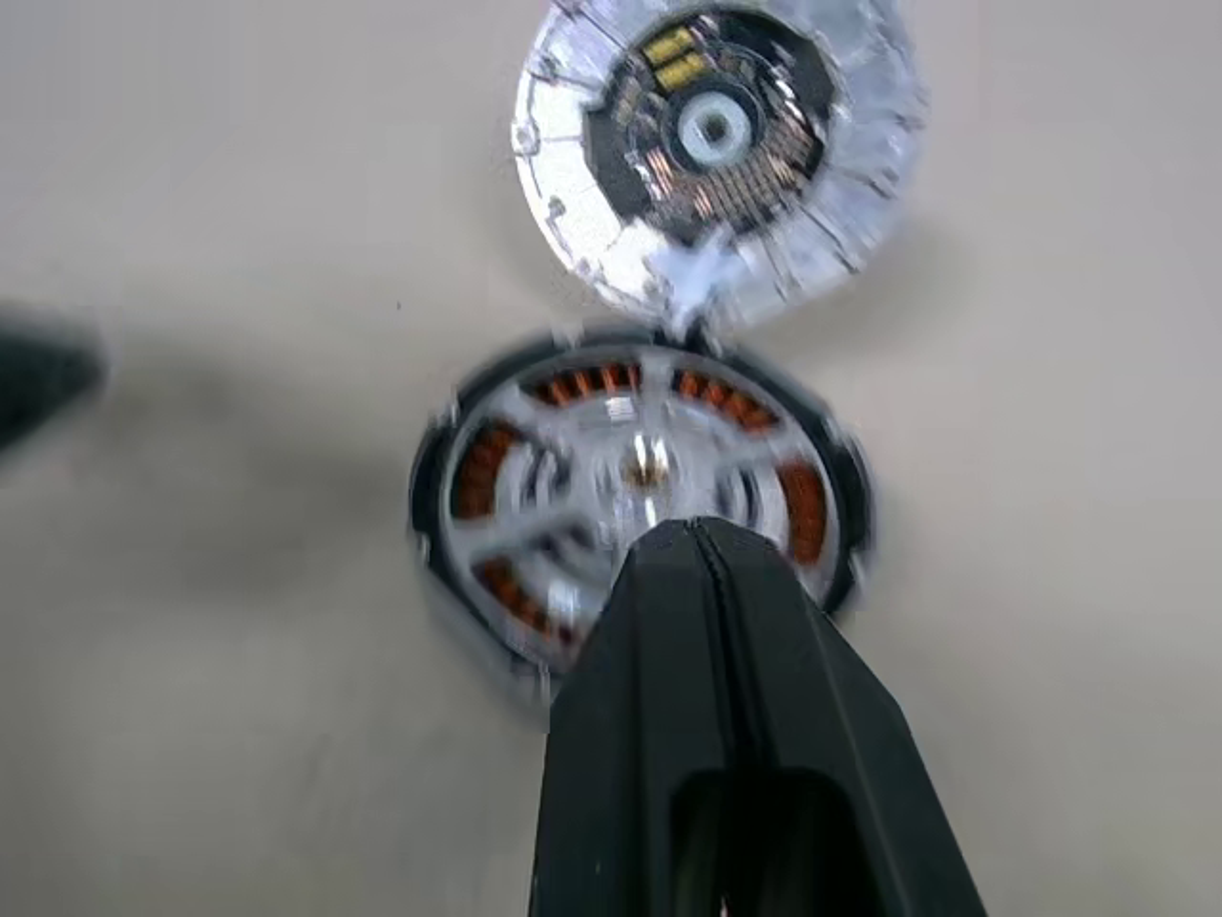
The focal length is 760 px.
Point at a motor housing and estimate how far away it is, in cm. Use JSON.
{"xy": [443, 501], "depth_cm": 14.8}
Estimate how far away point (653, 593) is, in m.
0.074
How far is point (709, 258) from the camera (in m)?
0.175
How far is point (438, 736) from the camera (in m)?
0.143
